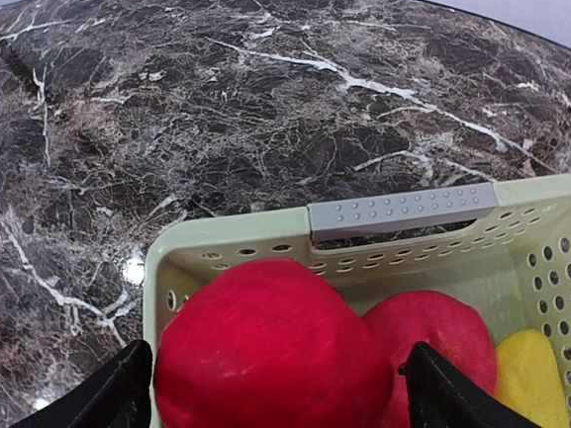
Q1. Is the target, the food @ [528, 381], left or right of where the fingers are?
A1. Right

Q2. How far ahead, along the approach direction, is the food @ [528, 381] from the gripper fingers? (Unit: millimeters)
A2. 5 mm

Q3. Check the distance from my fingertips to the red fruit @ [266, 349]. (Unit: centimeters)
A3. 1.7 cm

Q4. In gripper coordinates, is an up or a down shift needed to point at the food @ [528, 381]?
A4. Down

